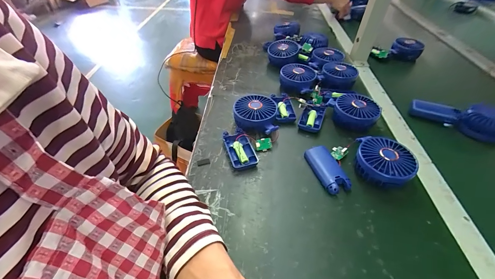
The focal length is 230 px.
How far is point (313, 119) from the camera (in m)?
0.490
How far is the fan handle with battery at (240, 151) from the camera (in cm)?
42.8
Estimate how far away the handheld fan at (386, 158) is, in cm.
39.3
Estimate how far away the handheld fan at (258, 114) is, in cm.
48.0
